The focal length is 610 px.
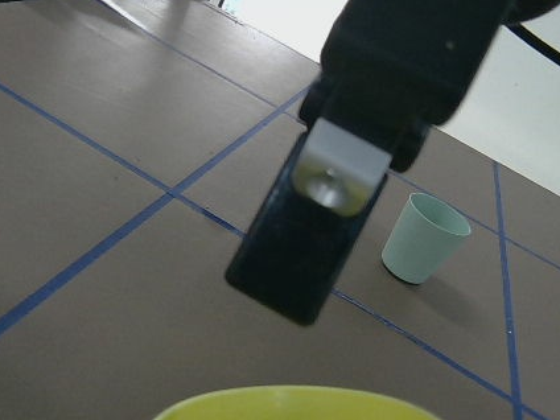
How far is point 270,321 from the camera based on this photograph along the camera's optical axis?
54.7 centimetres

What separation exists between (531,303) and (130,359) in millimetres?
583

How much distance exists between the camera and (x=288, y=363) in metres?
0.513

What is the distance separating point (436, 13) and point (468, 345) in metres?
0.580

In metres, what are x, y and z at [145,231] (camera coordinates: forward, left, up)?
(0.568, 0.125, -0.020)

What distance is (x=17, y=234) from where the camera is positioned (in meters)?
0.486

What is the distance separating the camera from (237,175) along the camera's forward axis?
745 millimetres

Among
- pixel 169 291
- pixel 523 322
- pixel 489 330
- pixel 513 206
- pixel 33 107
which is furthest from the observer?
pixel 513 206

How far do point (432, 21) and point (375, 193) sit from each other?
0.143 feet

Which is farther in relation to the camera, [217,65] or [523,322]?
[217,65]

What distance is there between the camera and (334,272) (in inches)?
6.67

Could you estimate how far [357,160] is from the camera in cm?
15.3

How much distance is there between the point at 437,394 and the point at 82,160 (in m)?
0.409

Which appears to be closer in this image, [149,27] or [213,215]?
[213,215]

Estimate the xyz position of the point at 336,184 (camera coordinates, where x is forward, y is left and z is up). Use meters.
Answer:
(0.155, -0.014, 0.007)

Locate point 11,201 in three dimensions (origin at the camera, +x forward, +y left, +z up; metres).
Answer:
(0.515, 0.230, 0.007)

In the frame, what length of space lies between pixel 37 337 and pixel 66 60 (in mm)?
483

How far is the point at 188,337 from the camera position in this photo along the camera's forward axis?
48.3 centimetres

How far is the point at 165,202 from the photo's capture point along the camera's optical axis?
24.52 inches

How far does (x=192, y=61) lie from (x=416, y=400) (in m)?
0.661

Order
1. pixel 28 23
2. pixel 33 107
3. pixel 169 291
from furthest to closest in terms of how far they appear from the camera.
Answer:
pixel 28 23 > pixel 33 107 > pixel 169 291

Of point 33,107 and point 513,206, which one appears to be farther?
point 513,206

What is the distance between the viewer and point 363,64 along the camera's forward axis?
145 millimetres
